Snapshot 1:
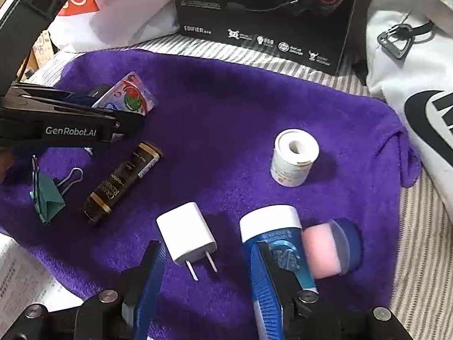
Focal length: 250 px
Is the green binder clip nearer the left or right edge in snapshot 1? left
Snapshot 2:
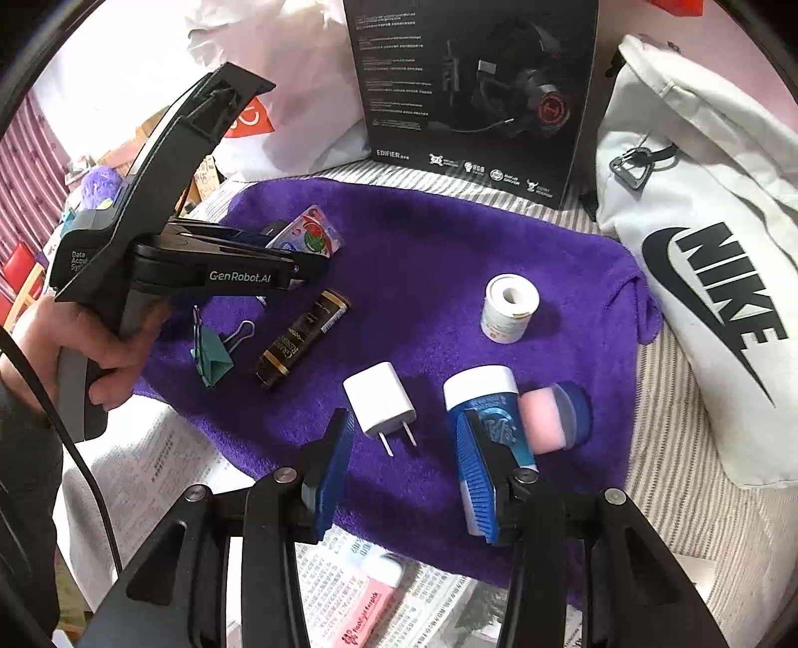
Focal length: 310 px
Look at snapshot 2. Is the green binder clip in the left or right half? left
